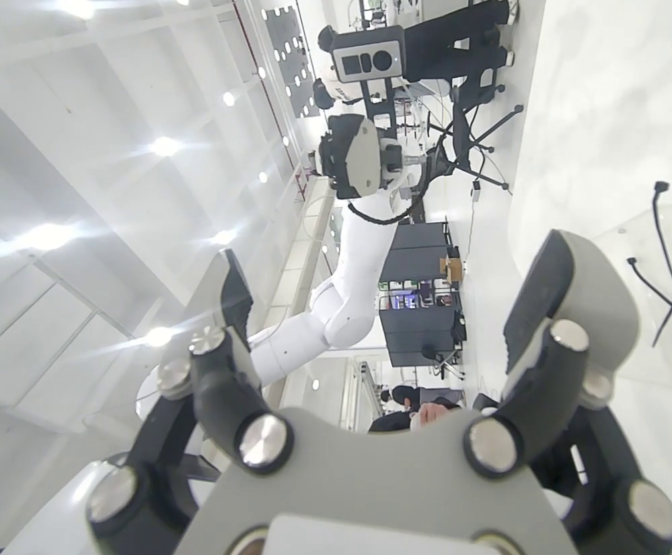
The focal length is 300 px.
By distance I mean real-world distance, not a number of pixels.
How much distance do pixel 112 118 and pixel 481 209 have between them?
4.321 meters

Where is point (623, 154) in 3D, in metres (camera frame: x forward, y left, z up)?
(0.179, -0.212, 0.089)

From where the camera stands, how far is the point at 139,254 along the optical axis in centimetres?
384.0

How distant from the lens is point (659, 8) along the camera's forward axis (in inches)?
5.14

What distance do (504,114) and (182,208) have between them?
4.055 m

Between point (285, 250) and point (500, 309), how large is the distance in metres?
4.254

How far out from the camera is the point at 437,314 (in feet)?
16.472

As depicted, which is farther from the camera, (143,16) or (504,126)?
(143,16)

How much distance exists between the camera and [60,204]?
3.513 metres

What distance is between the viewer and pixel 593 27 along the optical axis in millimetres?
187

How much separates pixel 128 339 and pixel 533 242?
4.813 m

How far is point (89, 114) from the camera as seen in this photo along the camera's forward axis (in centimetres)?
342.5

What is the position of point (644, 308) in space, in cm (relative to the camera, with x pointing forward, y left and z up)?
(18.7, -21.9, -2.3)

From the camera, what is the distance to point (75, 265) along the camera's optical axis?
391.1 centimetres

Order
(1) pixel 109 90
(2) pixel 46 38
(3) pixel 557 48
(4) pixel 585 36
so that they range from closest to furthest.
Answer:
(4) pixel 585 36 → (3) pixel 557 48 → (2) pixel 46 38 → (1) pixel 109 90

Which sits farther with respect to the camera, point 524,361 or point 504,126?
point 504,126

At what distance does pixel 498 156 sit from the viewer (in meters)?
2.285

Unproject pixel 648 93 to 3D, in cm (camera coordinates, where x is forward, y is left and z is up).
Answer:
(15.0, -20.3, 11.8)

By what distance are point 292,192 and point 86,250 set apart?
11.266 ft

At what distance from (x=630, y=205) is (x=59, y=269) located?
4914mm

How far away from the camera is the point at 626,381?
220 millimetres

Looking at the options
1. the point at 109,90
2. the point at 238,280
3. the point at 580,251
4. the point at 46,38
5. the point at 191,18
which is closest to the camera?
the point at 580,251
